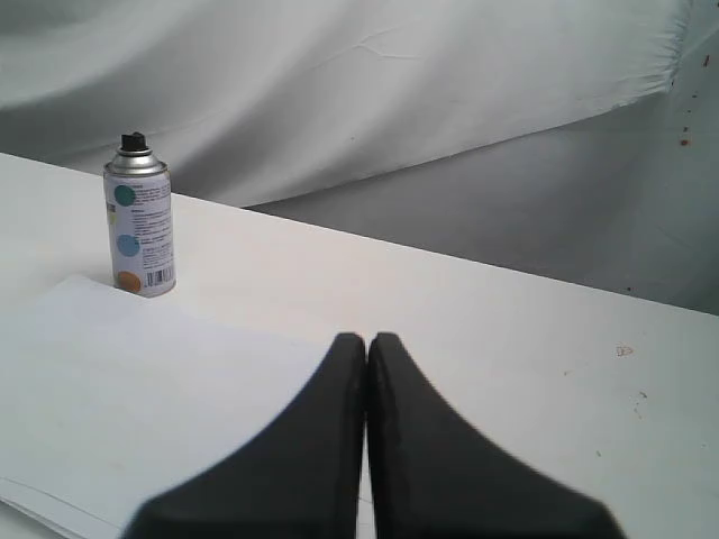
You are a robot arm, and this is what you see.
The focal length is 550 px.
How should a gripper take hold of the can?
Gently around its sides, keeping it upright.

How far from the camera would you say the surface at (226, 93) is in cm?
around 100.4cm

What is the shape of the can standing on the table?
The can is an upright cylinder that narrows at the top.

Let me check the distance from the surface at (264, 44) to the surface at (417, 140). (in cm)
around 30.7cm

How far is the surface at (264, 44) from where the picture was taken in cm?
around 94.6cm

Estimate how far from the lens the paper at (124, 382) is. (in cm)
around 43.8cm

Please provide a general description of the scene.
A spray can with a dark top and a printed label stands on a white surface, beside white sheets that lie flat. Pale, wrinkled material hangs in the background, and the dark jaws of a gripper extend into view from the bottom edge.

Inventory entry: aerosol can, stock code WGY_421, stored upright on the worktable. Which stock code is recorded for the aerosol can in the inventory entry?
WGY_421

